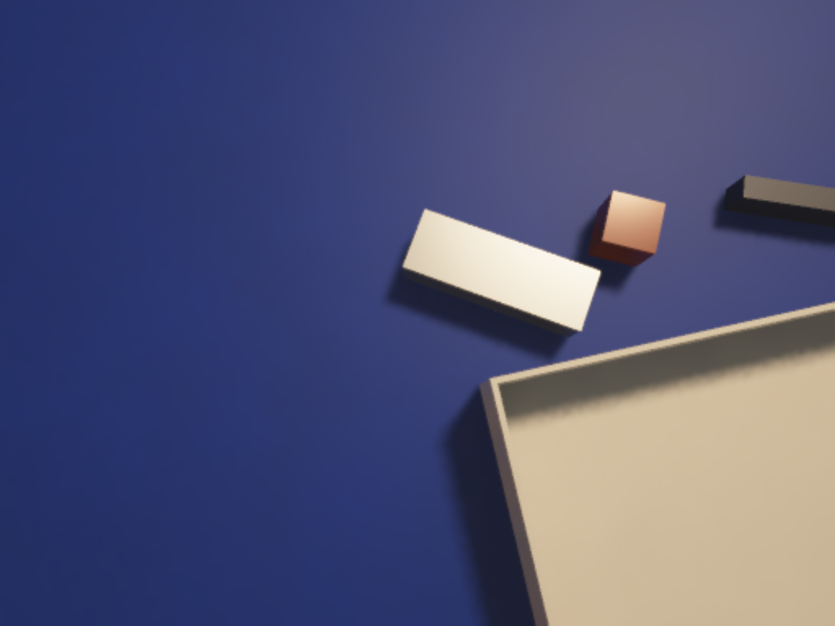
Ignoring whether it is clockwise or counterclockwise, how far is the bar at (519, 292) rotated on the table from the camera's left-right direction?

20 degrees

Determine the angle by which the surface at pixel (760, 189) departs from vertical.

89 degrees

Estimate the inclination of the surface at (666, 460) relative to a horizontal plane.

0 degrees

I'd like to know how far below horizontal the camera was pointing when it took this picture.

80 degrees

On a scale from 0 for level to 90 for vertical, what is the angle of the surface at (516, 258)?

0 degrees

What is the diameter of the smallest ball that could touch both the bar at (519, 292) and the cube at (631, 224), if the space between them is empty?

0.5in

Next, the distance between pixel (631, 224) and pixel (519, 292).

2.2in

